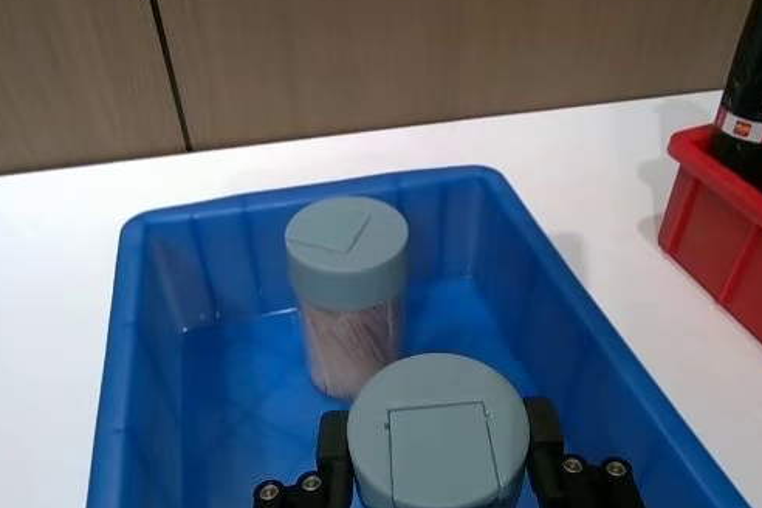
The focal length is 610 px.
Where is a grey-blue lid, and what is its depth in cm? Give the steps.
Position in the image: (346, 243)
Opposite edges: (287, 254), (406, 254)
Apparent size = 406 − 287 = 119 px
Real size ≈ 4.4 cm
Distance = focal length × real size / apparent size = 610 × 4.4 / 119 = 22.6 cm
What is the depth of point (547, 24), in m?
0.476
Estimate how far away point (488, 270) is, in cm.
31.1
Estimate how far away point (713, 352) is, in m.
0.308
